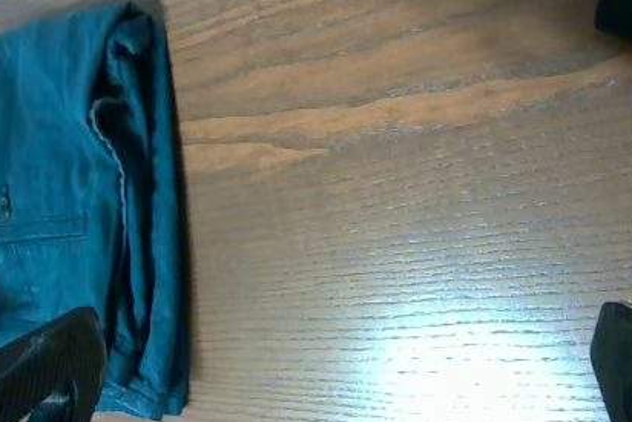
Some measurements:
The cloth at [36, 180] sits 313 millimetres from the gripper's fingertips.
